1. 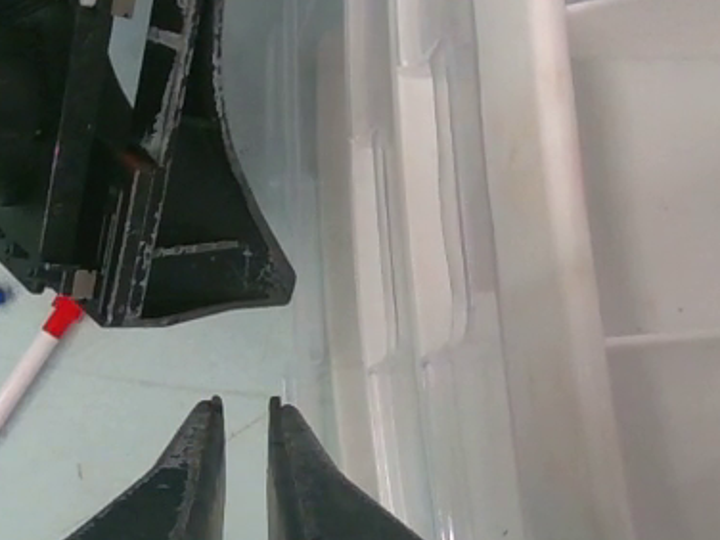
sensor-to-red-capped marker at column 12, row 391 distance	329 millimetres.
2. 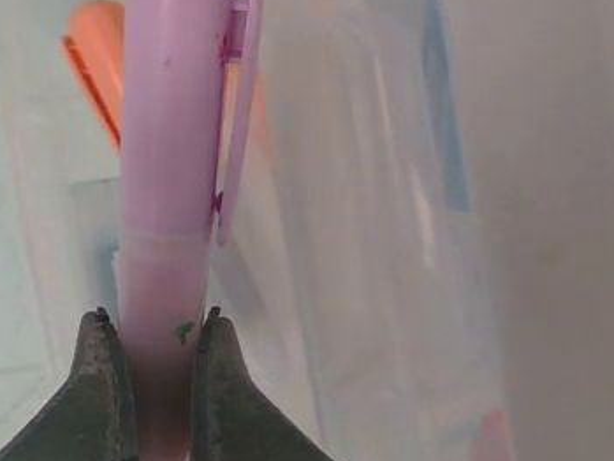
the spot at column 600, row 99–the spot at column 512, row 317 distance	35 millimetres.
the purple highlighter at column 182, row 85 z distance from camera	101 millimetres.
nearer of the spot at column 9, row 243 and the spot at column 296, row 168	The spot at column 296, row 168.
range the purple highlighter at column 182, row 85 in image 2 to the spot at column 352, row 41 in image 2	78 millimetres.
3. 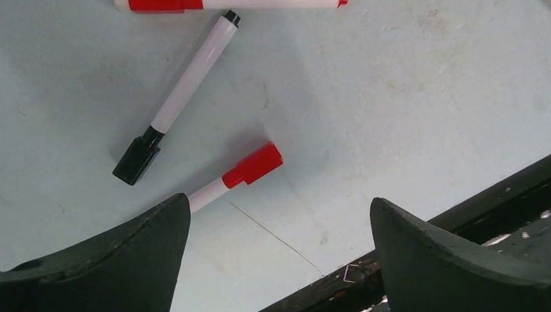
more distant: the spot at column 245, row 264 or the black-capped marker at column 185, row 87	The spot at column 245, row 264.
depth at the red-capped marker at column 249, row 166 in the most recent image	178 millimetres.
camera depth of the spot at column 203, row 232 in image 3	197 millimetres.
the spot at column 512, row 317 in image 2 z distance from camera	120 millimetres.
